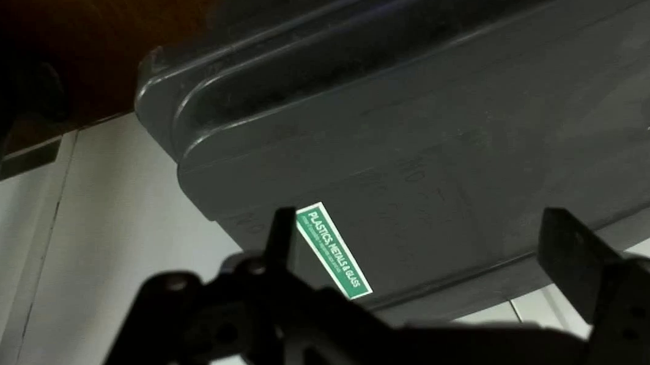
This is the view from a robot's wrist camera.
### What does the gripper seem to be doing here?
Possibly approaching a recycling bin

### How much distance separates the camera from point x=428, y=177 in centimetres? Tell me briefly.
It's about 40.2 cm away.

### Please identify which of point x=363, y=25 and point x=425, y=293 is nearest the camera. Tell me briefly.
Point x=363, y=25, it seems.

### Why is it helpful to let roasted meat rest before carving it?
Resting helps the meat hold on to its juices when it is cut.

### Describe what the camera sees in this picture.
A large dark grey plastic container with a rounded rim fills much of the view, and it carries a green sticker with white writing. Pale panels are visible behind it, with a dark brown area in the upper left corner. The black fingers of a gripper show along the bottom and right side.

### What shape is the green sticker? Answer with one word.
Rectangular

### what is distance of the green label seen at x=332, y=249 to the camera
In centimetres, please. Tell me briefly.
Estimated at 45.4 cm.

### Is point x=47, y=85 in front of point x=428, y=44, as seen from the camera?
nope

